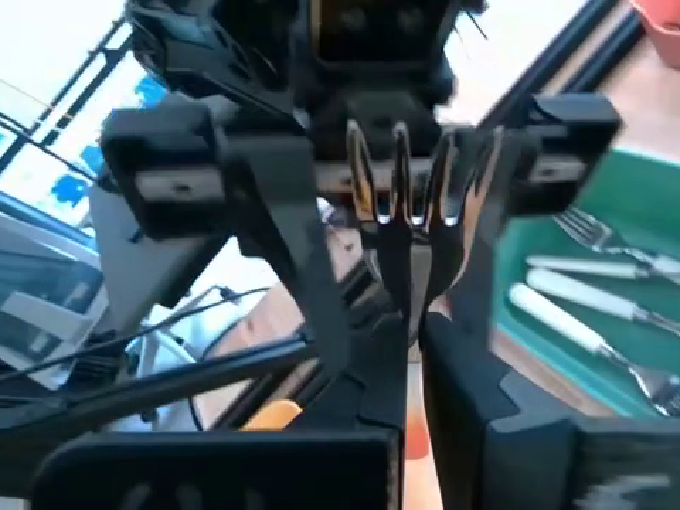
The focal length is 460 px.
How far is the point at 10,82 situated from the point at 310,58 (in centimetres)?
278.1

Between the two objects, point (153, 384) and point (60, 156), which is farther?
point (60, 156)

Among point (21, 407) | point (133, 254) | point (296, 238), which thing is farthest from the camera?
point (133, 254)

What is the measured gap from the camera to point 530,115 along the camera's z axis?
164mm

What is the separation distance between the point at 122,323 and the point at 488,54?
1.976 ft

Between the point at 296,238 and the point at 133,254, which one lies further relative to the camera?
the point at 133,254

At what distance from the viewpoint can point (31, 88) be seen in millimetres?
2368

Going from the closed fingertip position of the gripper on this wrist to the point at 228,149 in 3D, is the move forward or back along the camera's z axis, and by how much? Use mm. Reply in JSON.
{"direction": "forward", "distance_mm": 36}

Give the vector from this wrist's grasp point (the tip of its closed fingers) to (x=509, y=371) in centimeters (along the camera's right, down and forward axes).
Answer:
(1.0, 0.1, -3.5)

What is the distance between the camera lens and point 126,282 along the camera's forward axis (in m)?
0.721

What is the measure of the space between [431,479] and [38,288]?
1.800m

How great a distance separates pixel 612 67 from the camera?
1.381ft

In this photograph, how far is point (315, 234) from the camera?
14.3 centimetres

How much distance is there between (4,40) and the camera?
222.8cm

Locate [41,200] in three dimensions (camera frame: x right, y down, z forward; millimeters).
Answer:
(-1783, -327, 2860)

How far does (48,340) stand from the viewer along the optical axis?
1.750 metres

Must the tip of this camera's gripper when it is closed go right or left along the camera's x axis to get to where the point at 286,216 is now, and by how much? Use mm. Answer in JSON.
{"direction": "left", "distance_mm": 34}

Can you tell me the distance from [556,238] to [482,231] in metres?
0.257

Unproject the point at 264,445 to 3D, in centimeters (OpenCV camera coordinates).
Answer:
(-0.6, 1.4, 3.5)

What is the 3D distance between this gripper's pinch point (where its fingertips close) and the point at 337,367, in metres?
0.028

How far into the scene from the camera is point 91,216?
3.189ft

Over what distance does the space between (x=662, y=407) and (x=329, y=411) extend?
0.298 metres

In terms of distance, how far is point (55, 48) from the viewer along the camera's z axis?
2.353 m

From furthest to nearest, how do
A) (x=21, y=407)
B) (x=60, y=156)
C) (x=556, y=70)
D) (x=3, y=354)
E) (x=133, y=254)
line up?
(x=60, y=156) → (x=3, y=354) → (x=133, y=254) → (x=556, y=70) → (x=21, y=407)

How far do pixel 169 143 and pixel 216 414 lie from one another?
451 millimetres

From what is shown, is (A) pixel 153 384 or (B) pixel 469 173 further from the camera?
(A) pixel 153 384

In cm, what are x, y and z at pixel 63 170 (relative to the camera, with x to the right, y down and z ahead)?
(-161.9, -49.5, 279.0)
